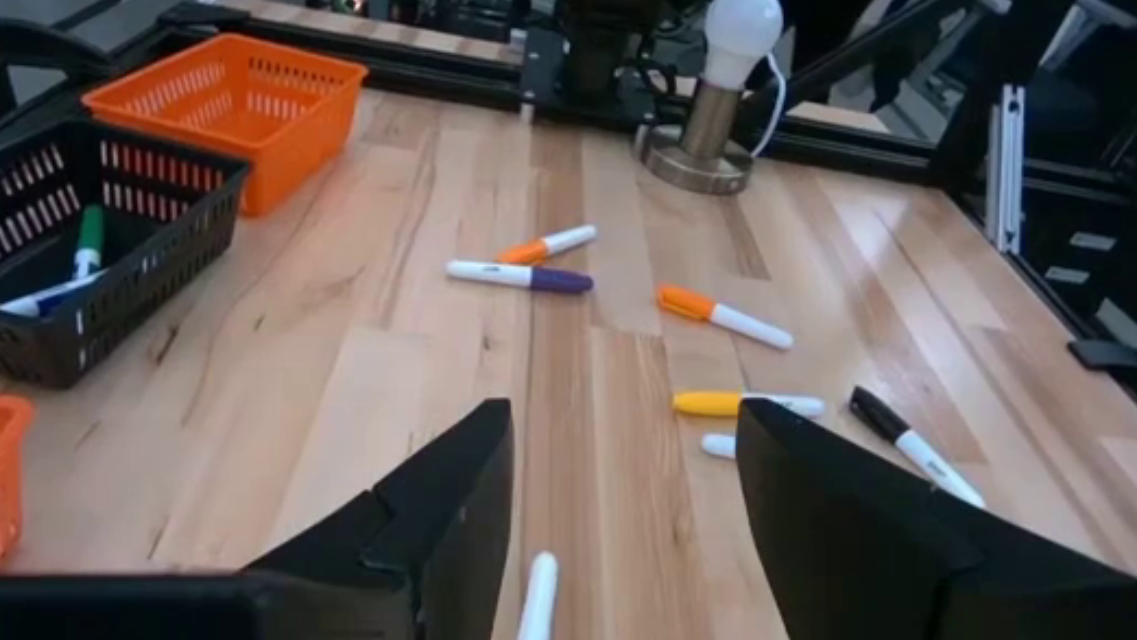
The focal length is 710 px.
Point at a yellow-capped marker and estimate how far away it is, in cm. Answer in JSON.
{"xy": [697, 403], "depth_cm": 36.8}
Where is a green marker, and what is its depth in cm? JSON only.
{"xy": [90, 232], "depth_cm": 37.7}
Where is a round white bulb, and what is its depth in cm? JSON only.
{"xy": [745, 9], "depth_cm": 52.2}
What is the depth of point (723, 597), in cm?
28.7
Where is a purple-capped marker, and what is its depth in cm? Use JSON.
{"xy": [522, 276], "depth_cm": 42.6}
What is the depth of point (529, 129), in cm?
61.2
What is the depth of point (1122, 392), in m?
0.464
